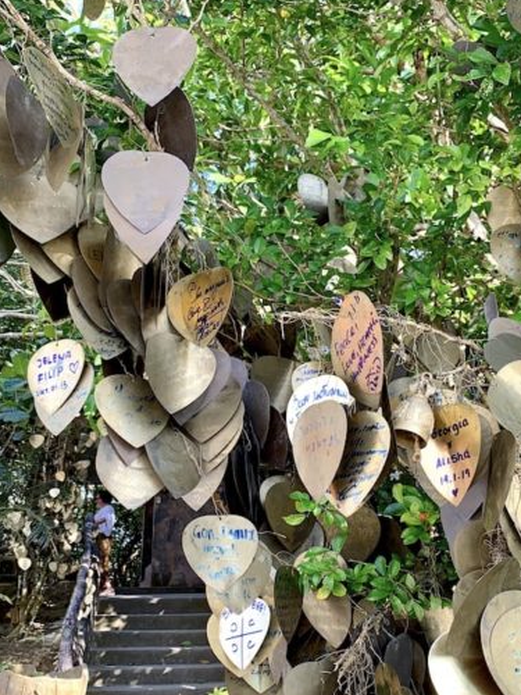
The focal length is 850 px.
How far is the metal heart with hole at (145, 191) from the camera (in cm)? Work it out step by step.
Edges: (101, 181), (190, 181)
True size ≈ 9.1 cm
Size in the image = 190 - 101 = 89 px
Distance = focal length * true size / size in the image = 850 * 9.1 / 89 = 86.9 cm
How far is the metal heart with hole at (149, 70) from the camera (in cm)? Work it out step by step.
Edges: (111, 59), (195, 59)
True size ≈ 9.0 cm
Size in the image = 195 - 111 = 84 px
Distance = focal length * true size / size in the image = 850 * 9.0 / 84 = 91.1 cm
